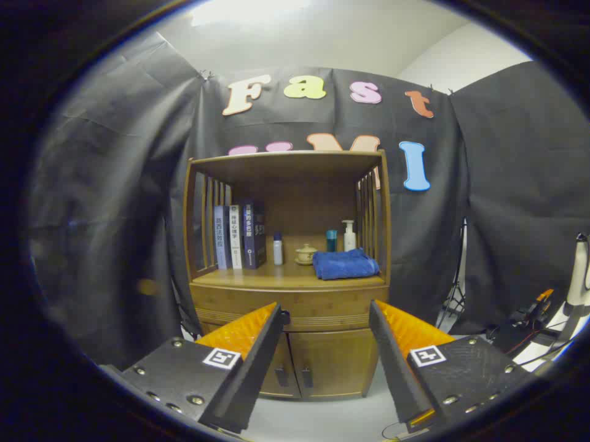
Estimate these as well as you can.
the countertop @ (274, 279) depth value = 21.4 in
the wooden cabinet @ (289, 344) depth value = 17.9 in
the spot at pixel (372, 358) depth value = 17.1 in
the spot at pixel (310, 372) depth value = 17.7 in
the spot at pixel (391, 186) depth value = 34.0 in
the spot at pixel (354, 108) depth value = 35.1 in
